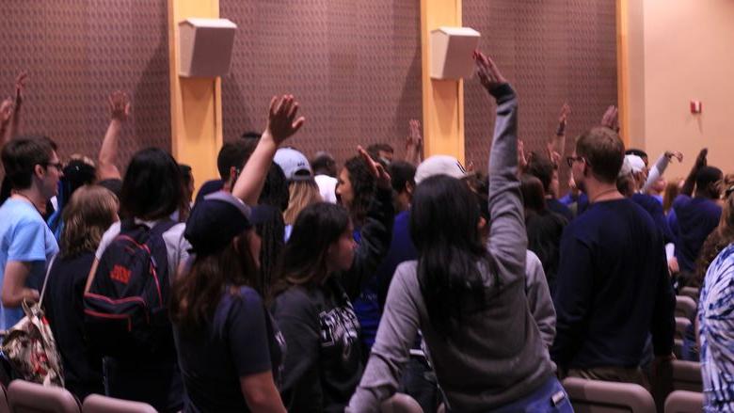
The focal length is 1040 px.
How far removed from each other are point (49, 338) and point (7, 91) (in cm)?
384

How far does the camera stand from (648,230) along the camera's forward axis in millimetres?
3785

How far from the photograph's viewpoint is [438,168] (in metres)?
4.74

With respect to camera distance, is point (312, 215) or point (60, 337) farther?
point (60, 337)

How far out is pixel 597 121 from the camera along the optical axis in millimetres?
11375

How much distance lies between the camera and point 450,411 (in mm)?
2732

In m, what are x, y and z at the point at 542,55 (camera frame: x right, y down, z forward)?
(1.81, -1.57, 10.73)

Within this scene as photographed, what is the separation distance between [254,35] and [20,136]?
13.1ft

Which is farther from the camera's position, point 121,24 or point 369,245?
point 121,24

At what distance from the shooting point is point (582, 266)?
146 inches

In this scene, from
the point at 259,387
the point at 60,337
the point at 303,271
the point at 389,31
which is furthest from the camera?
the point at 389,31

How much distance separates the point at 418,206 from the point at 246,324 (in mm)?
526

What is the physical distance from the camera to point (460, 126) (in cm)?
995

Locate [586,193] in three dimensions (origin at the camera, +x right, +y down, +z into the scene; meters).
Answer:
(0.85, -0.05, 4.00)

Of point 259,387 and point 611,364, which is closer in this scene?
point 259,387

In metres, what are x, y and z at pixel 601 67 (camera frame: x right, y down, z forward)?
(2.57, -1.53, 11.38)

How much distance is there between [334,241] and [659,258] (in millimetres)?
1314

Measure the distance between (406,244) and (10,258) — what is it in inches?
64.5

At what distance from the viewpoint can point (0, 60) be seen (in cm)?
726

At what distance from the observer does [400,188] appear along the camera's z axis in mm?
4875

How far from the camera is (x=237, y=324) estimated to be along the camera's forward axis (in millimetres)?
2512

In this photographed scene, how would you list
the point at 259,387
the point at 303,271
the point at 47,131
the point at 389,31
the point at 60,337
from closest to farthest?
the point at 259,387, the point at 303,271, the point at 60,337, the point at 47,131, the point at 389,31

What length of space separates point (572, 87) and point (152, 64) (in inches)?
193
